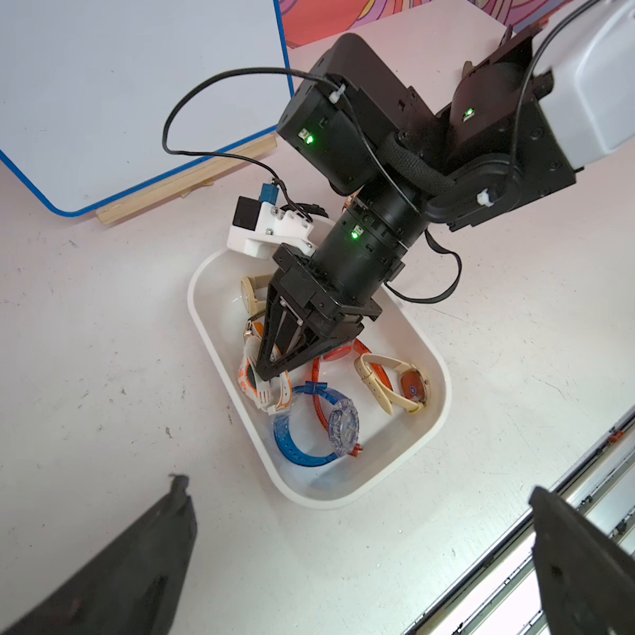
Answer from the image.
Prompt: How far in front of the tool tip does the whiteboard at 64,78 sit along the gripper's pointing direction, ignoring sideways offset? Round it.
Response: 0.31 meters

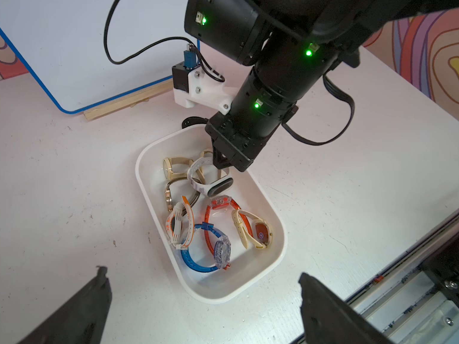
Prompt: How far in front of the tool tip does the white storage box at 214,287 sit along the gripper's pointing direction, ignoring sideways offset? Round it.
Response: 0.13 meters

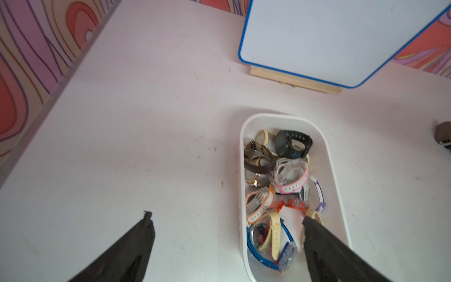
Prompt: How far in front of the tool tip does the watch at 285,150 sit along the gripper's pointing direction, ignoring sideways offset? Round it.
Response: 0.18 meters

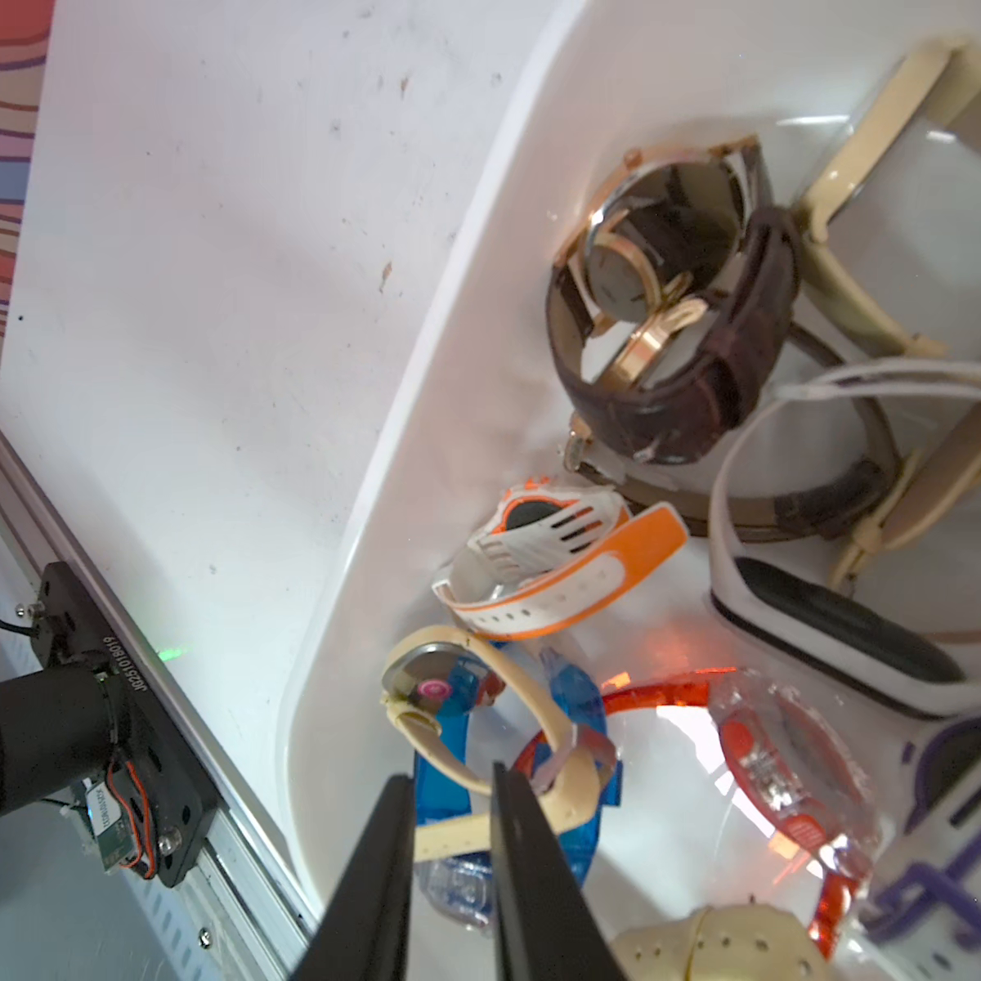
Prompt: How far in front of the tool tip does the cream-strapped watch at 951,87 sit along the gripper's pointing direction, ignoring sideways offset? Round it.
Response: 0.07 meters

